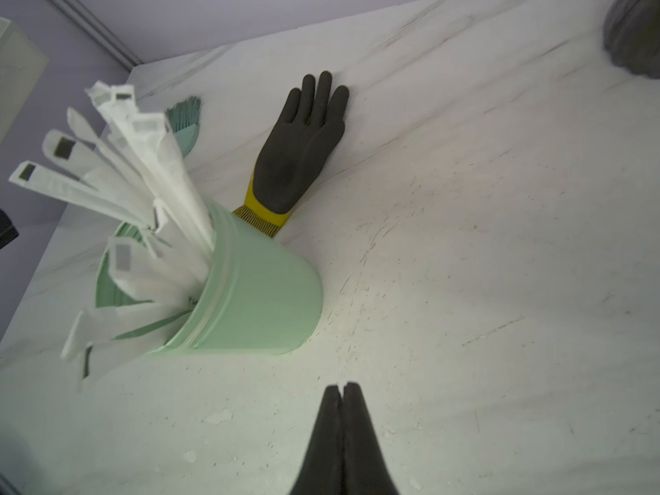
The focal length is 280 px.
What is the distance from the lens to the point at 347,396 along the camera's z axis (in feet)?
0.286

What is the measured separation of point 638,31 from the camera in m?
0.229

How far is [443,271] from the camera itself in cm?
26.1

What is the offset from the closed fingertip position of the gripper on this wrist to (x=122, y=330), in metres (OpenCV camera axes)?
(-0.094, -0.015, 0.028)

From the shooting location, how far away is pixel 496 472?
8.07 inches

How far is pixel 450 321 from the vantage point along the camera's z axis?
24.7cm

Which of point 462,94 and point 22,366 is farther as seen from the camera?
point 22,366

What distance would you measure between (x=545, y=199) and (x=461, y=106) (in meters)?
0.132

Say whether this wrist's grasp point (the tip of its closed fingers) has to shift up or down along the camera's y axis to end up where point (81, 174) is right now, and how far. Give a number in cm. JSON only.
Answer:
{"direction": "up", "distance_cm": 8.8}

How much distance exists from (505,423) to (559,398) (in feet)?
0.140

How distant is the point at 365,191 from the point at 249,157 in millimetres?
193

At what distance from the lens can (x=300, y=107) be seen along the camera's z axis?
1.225 ft

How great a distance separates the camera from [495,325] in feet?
0.764

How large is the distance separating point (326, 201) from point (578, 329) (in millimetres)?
259

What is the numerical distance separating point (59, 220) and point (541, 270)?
2.600 ft

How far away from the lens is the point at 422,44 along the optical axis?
350 millimetres

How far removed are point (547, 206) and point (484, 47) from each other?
199 millimetres

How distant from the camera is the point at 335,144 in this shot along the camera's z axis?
325 mm

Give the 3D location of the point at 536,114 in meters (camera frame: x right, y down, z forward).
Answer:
(0.209, -0.126, 0.270)

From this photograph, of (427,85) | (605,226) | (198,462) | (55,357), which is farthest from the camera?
(55,357)

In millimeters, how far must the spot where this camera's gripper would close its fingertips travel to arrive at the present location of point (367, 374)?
179

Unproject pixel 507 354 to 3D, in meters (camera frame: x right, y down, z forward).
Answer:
(0.146, 0.081, 0.223)

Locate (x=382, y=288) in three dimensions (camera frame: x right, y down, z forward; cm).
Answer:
(5.3, 3.8, 27.9)

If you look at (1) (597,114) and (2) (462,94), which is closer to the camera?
(1) (597,114)

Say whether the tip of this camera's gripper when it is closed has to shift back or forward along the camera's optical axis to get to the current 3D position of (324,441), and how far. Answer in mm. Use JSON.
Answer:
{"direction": "back", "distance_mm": 26}

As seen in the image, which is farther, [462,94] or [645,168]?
[462,94]

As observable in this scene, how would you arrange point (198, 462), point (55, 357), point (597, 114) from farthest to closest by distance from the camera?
1. point (55, 357)
2. point (198, 462)
3. point (597, 114)
